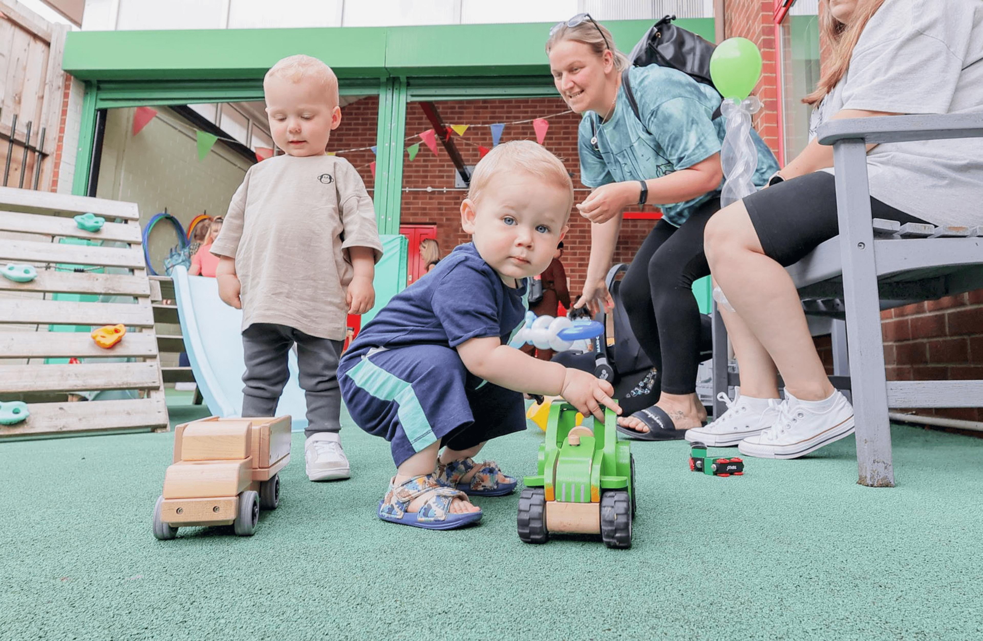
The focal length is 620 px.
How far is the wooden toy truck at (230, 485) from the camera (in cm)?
92.8
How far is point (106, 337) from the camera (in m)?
2.35
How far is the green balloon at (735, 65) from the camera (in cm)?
215.4
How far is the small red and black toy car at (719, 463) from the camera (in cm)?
135.8
